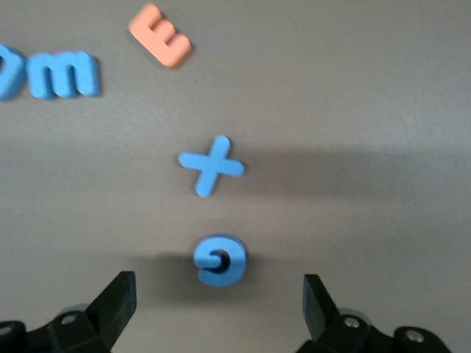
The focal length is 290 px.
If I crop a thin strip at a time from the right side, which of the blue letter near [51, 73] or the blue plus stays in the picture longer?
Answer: the blue letter
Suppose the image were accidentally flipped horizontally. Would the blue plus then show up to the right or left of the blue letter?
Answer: left
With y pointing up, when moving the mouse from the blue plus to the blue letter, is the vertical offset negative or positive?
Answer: positive
